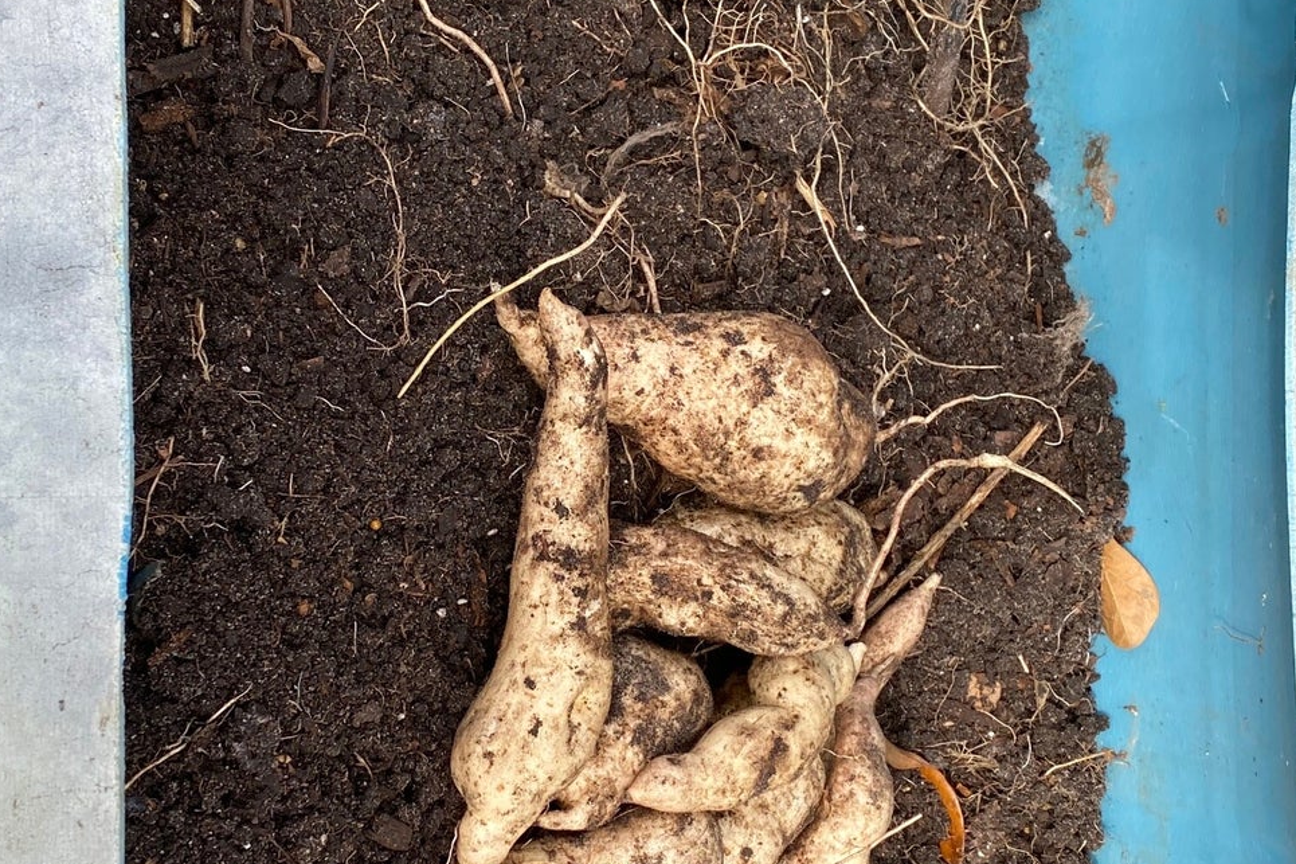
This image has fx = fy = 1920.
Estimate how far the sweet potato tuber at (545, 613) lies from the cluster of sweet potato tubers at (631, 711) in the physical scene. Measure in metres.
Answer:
0.07 m
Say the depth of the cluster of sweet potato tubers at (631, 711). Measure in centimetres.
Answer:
71 cm
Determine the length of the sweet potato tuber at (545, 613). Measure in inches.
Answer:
7 in
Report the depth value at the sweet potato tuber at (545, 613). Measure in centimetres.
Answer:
67 cm
